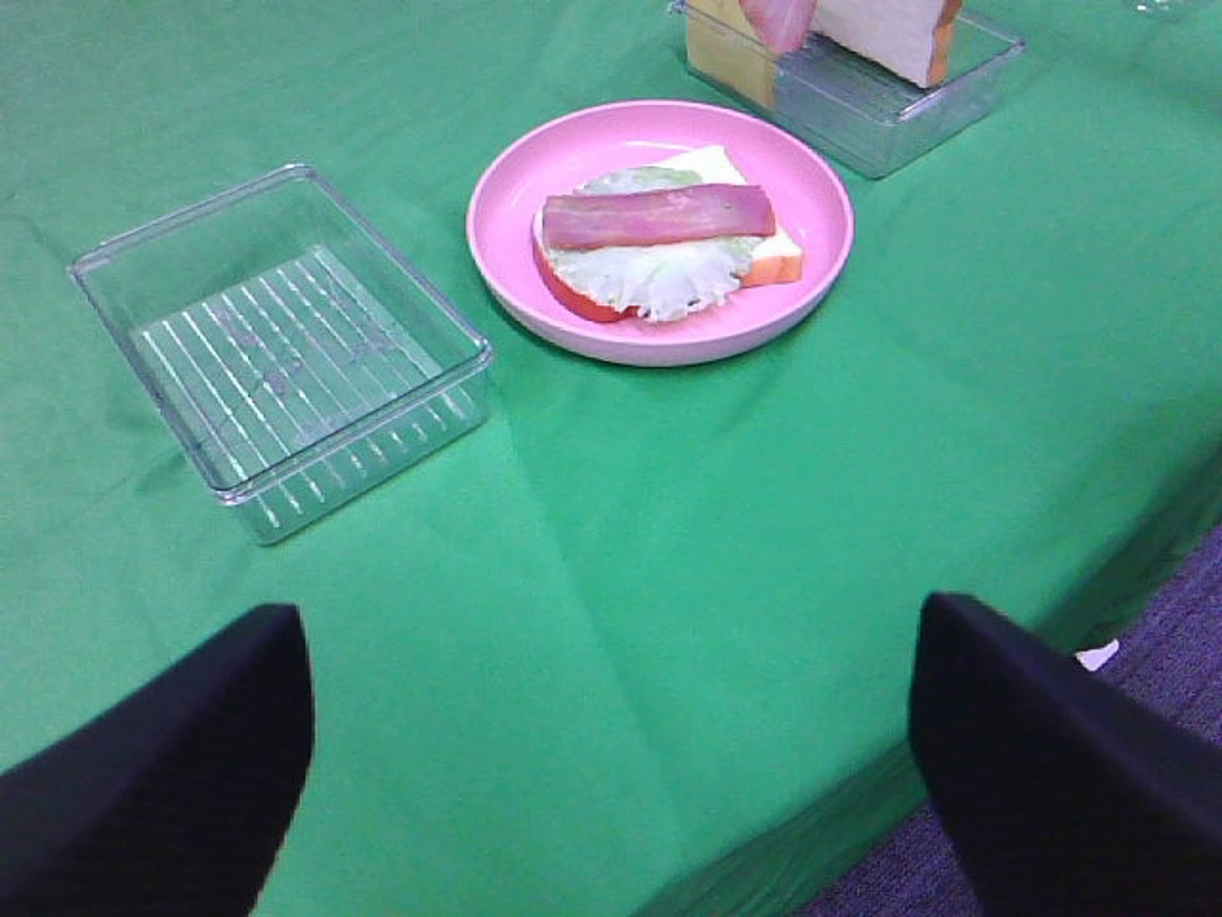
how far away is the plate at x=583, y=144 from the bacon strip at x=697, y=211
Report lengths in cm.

10.6 centimeters

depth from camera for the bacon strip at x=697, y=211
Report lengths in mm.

515 millimeters

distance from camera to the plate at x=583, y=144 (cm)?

57.9 centimeters

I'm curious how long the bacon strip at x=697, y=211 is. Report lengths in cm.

12.5 centimeters

